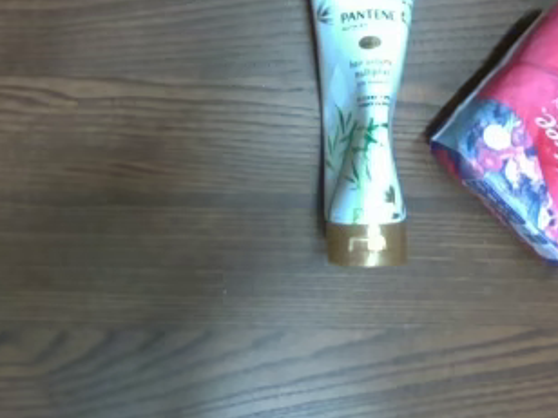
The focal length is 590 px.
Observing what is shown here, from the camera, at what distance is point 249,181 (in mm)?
378

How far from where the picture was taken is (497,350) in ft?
1.33

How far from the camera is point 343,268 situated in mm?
391

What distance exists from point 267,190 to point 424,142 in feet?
0.35

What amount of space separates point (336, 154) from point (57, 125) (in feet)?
0.57

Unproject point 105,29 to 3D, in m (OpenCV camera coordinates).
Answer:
(-0.107, -0.111, 0.359)

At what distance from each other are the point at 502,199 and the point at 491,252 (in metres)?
0.07

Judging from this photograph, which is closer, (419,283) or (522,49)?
(522,49)

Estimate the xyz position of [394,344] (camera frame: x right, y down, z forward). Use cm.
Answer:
(7.8, 9.2, 40.0)

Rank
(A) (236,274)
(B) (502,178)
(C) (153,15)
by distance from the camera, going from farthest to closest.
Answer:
(A) (236,274) → (C) (153,15) → (B) (502,178)

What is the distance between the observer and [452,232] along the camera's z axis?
15.41 inches

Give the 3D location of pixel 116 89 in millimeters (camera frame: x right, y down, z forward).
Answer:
(-101, -75, 365)

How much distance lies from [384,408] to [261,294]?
0.12 metres

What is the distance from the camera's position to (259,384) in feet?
1.31

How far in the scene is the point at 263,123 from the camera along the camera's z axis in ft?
1.23

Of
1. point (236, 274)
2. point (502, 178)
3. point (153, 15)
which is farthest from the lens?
point (236, 274)

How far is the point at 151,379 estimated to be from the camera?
39.4 cm

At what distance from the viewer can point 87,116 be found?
0.37 meters

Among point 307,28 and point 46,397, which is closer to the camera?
point 307,28

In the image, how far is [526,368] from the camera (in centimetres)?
40.9

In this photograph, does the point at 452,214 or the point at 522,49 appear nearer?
the point at 522,49

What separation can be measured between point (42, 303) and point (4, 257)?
0.04m
